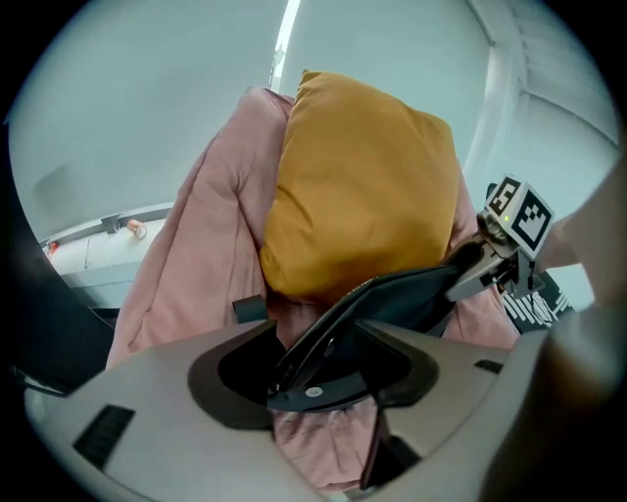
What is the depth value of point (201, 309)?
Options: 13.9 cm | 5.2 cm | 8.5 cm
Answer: 13.9 cm
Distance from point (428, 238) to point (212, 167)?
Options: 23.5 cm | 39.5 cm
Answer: 39.5 cm
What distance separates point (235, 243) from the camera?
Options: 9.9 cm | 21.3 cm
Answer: 21.3 cm
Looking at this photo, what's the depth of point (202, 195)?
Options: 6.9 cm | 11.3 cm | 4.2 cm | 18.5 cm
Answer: 18.5 cm
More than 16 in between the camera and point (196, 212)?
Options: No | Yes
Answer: No
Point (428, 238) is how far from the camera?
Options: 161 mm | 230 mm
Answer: 230 mm
